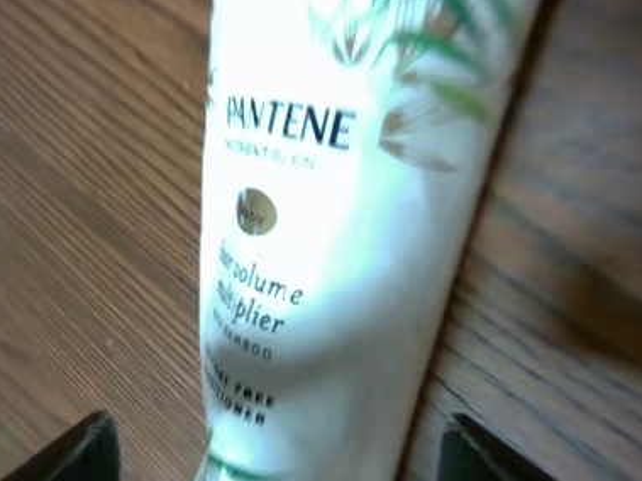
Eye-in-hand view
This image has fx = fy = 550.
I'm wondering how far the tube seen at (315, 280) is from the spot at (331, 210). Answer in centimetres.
Just about 1.3 centimetres.
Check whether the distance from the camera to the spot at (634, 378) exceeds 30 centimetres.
No
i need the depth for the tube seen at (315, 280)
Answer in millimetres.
I'd estimate 97 millimetres.
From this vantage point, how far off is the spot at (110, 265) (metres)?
Close to 0.179 metres.
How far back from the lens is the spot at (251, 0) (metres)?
Roughly 0.091 metres from the viewpoint.
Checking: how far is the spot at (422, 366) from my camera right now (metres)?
Approximately 0.117 metres.
